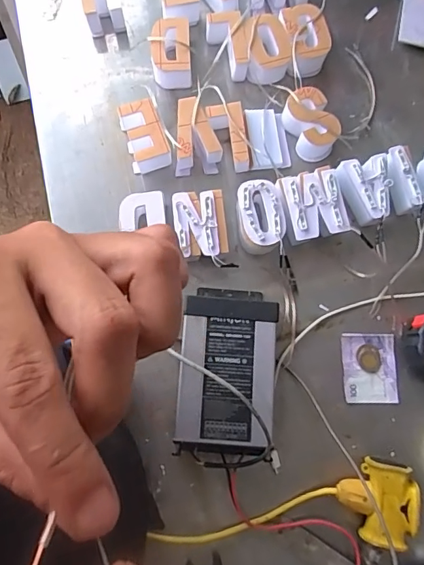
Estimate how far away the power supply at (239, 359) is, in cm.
53.8
